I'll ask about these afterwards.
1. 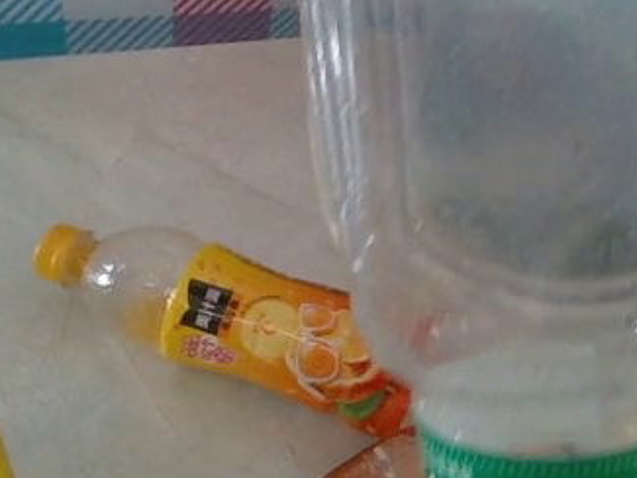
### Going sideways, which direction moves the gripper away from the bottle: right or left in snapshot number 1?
right

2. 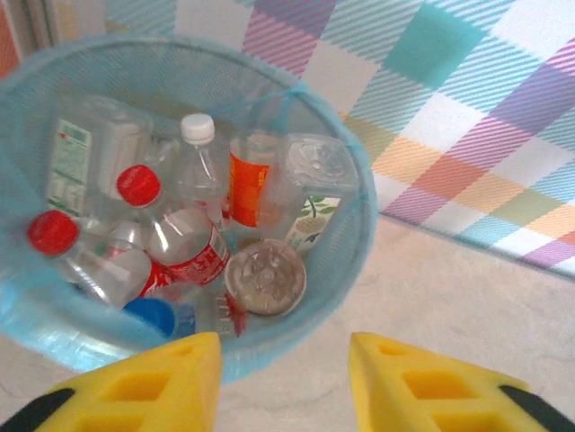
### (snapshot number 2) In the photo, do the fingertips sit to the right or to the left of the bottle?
right

